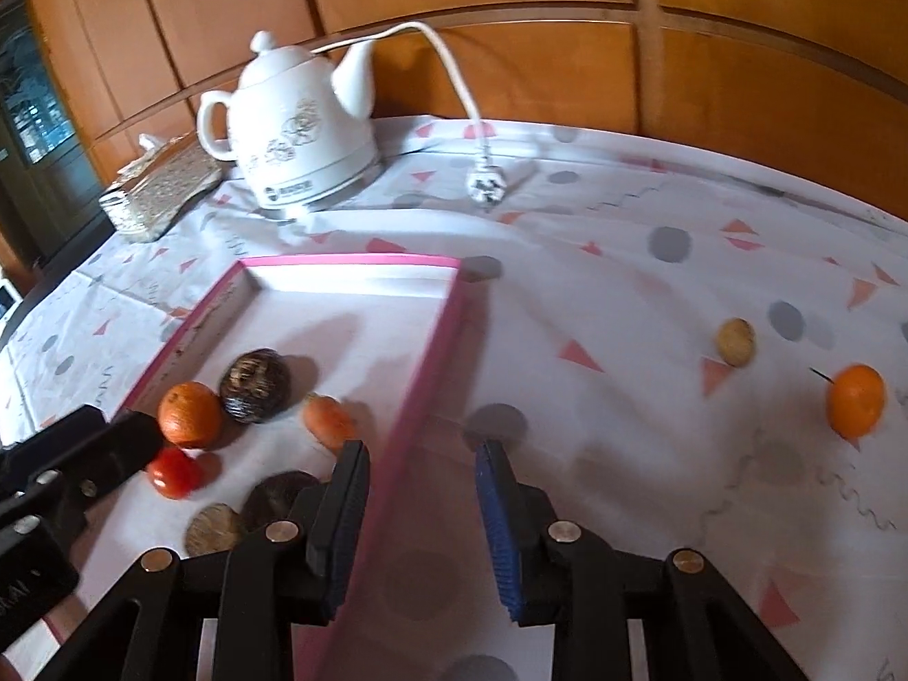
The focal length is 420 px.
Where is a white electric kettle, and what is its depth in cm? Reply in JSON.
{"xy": [294, 147], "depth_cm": 35.9}
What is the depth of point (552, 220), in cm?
29.3
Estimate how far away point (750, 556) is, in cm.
12.4
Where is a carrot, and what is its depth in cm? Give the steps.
Position in the image: (330, 420)
Edge pixels: (310, 433), (346, 409)
Apparent span = √((346 - 310)² + (433 - 409)²) = 43 px
True span ≈ 2.1 cm
Distance from the camera = focal length × true span / apparent span = 420 × 2.1 / 43 = 20.5 cm
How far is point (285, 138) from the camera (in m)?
0.35
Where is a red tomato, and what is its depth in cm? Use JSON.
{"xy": [177, 472], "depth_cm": 19.3}
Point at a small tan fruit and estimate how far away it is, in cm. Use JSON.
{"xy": [735, 341], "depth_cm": 18.4}
